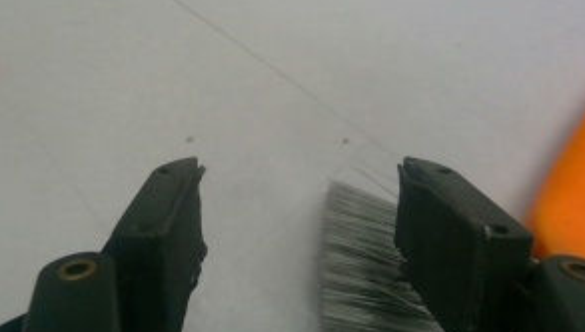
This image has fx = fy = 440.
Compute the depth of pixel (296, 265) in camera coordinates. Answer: 140 millimeters.
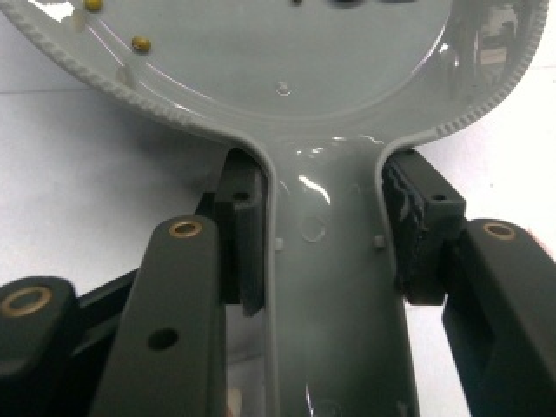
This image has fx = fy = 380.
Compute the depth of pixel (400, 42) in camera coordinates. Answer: 127 millimeters.
